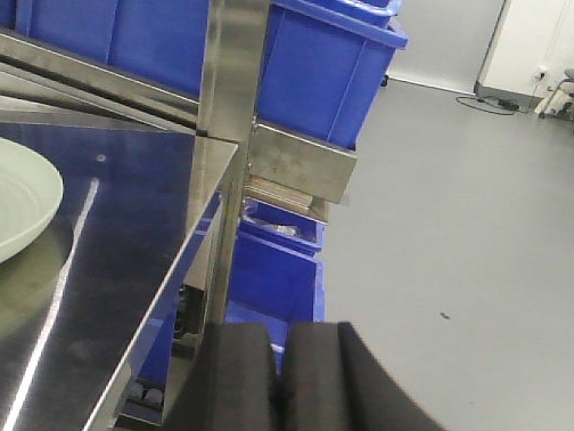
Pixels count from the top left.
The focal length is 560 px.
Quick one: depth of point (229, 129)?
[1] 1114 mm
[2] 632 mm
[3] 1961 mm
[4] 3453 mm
2

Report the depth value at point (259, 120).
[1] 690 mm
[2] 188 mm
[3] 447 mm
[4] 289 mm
1

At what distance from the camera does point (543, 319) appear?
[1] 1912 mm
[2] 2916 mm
1

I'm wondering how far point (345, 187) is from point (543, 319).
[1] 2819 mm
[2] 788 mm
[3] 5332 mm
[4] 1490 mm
4

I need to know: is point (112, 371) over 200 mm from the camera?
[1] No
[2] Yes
2

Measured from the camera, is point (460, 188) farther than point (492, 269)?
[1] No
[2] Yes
2

